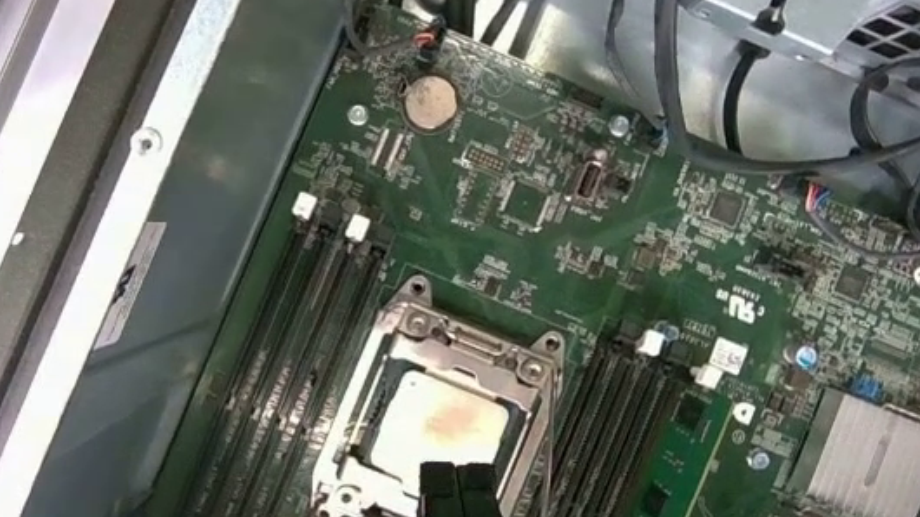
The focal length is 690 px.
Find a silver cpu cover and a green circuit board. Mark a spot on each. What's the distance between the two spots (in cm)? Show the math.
Silver cpu cover: at (445, 391), depth ≈ 25.4 cm
Green circuit board: at (716, 257), depth ≈ 26.8 cm
Difference across the image ≈ 11.7 cm
Depth difference = 26.8 − 25.4 = 1.4 cm
Distance = √(difference across the image² + depth difference²) = √(11.7² + 1.4²) = 11.8 cm
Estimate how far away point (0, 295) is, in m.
0.110
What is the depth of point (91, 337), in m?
0.112
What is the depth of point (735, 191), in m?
0.269
